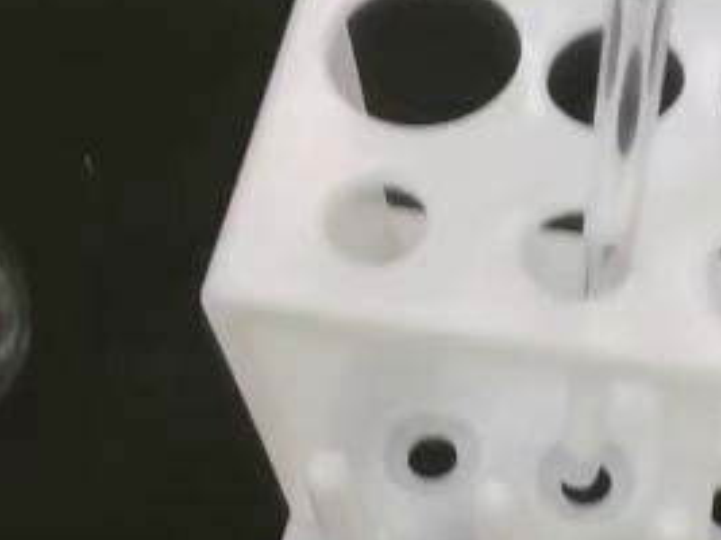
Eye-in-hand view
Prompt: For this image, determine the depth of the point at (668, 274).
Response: 23.4 centimetres

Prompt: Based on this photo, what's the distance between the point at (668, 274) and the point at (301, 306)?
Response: 5.3 centimetres

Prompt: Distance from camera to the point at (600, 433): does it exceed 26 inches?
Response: No

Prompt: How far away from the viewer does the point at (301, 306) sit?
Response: 24.0 centimetres

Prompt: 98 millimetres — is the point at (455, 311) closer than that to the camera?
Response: No

